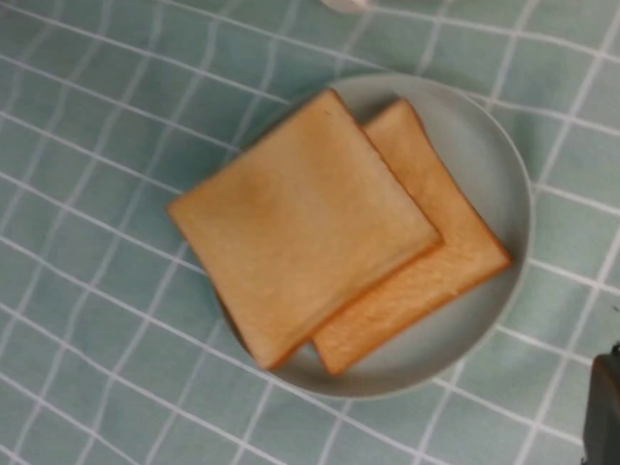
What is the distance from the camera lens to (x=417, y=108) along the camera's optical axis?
38.5 cm

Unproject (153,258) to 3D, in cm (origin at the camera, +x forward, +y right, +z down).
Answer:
(42.3, -9.8, 1.7)

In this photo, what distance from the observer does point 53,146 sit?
47.7cm

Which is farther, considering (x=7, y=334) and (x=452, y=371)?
(x=7, y=334)

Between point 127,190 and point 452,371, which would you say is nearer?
point 452,371

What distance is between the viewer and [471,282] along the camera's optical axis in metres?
0.336

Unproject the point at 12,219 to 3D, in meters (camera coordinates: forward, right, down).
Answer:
(0.474, -0.205, -0.009)

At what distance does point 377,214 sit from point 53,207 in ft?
0.787

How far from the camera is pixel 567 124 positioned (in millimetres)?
347

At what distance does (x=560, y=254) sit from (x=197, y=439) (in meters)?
0.232

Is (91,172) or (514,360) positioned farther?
(91,172)

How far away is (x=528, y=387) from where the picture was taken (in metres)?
0.325

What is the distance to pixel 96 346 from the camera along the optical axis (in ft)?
1.387

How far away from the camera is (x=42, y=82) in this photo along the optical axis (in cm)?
50.0

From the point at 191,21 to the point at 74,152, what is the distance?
4.86 inches

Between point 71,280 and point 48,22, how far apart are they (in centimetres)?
20.7

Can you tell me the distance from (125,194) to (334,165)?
158 mm

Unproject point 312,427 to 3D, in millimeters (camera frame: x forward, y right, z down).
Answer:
(360, 2, 109)

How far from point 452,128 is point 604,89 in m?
0.086

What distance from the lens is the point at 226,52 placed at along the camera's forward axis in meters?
0.458

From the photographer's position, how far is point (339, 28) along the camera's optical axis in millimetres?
429
